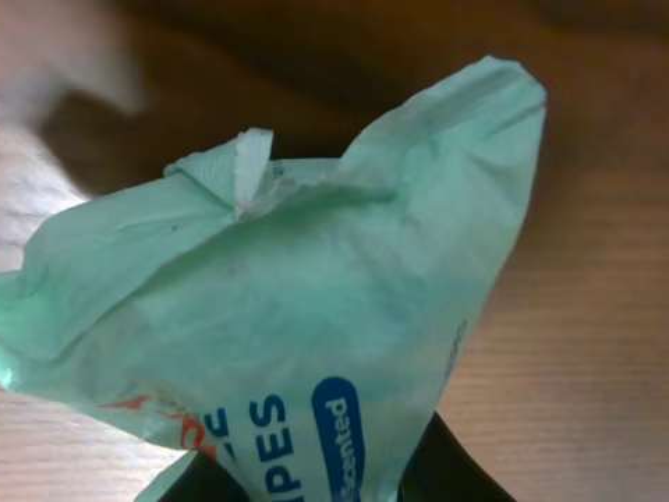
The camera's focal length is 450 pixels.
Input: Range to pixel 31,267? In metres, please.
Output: 0.063 m
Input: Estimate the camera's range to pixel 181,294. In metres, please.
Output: 0.061 m
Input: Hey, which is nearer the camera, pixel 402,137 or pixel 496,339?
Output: Pixel 402,137
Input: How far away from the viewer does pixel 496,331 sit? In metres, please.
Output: 0.109 m
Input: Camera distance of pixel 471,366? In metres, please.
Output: 0.115 m
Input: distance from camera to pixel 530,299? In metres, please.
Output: 0.105 m
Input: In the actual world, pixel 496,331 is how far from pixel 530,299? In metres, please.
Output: 0.011 m
